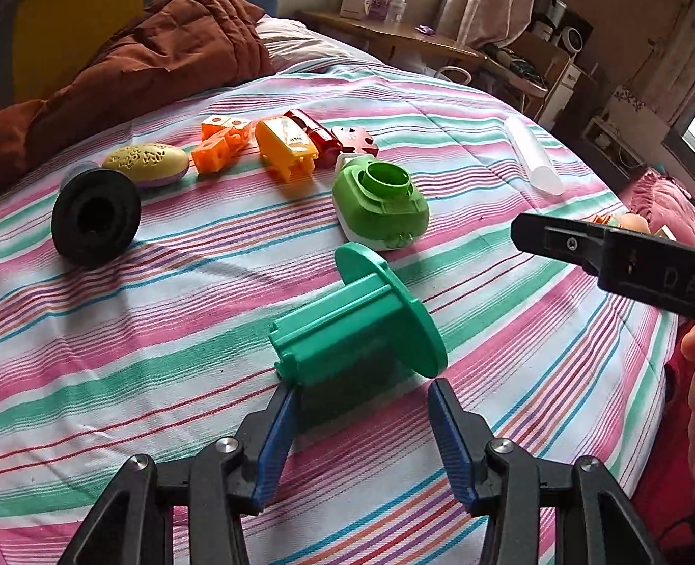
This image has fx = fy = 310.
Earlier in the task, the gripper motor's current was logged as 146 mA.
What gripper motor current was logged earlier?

It was 146 mA.

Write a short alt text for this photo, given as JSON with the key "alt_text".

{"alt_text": "Gripper jaws near a green flanged plastic part on a striped bedsheet, with small colourful objects behind it"}

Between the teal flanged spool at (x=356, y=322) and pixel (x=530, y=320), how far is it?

Straight line: 12.9 cm.

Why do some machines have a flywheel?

A flywheel stores rotational energy and helps keep the machine's speed steady.

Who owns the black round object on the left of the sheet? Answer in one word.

Unknown

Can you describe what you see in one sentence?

A green plastic part with a round flange lies on a striped sheet in front of my gripper's jaws, with several small colourful plastic objects further back and a room with furniture beyond.

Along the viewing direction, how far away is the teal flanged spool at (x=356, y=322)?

Close to 11.8 cm.

